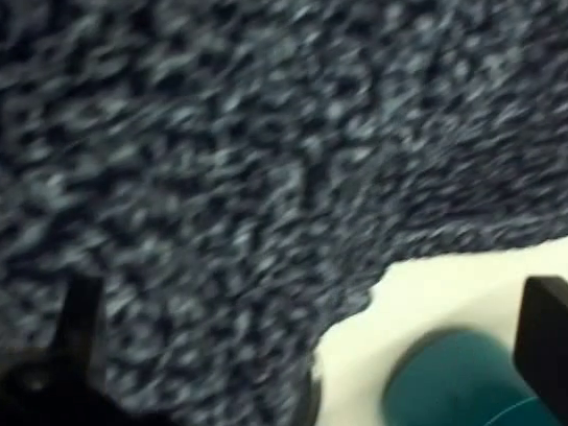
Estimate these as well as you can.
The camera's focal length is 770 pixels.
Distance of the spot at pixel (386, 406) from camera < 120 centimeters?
Yes.
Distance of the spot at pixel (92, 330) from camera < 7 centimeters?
No.
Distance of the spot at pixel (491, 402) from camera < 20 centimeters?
No.
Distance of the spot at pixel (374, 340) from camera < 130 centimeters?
Yes.
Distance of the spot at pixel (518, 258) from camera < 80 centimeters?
Yes.
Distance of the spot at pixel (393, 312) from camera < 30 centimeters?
No.
